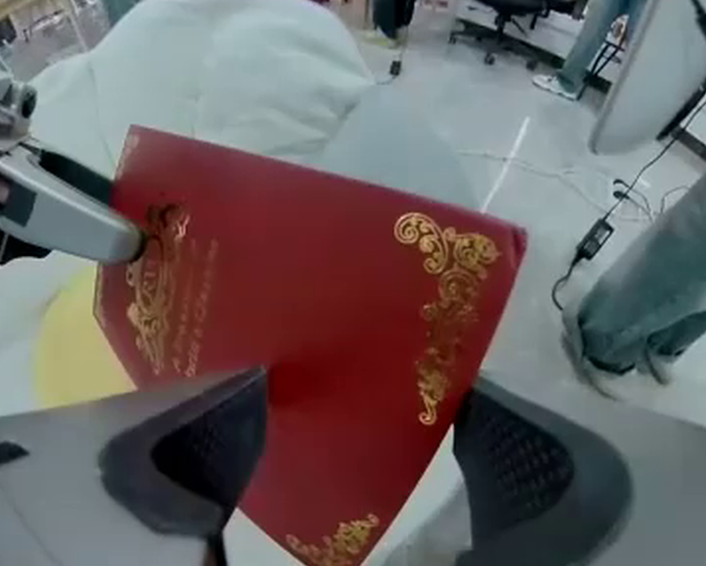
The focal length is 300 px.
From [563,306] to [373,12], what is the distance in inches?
75.50

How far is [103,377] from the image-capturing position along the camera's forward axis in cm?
34.6

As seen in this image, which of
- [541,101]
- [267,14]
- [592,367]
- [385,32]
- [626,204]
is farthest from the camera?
[385,32]

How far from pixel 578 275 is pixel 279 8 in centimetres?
94.3

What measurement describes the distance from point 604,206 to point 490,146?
0.498 meters

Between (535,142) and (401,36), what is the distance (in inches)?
47.72

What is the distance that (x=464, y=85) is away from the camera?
1.275 m

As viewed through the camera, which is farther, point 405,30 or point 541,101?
point 405,30

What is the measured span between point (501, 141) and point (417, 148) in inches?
40.58

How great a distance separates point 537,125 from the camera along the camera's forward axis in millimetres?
1127

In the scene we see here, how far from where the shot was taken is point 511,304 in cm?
70.3

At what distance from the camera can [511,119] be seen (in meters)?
1.134

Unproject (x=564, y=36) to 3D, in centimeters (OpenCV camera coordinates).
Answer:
(153.9, -170.2, 138.7)

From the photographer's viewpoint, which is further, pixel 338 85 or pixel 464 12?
pixel 464 12

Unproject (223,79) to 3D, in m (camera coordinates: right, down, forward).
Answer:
(-0.164, -0.245, 0.298)

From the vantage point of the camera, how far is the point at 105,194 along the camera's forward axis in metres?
0.176

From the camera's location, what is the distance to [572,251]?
2.559 feet

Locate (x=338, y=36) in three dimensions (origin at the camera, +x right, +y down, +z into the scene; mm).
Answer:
(-19, -279, 269)

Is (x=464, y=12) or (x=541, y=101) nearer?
(x=541, y=101)

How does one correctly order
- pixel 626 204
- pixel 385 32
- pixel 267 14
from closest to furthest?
pixel 267 14, pixel 626 204, pixel 385 32

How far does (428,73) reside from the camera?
1321 millimetres

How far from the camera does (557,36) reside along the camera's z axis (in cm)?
142.8

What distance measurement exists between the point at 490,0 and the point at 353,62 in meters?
1.882
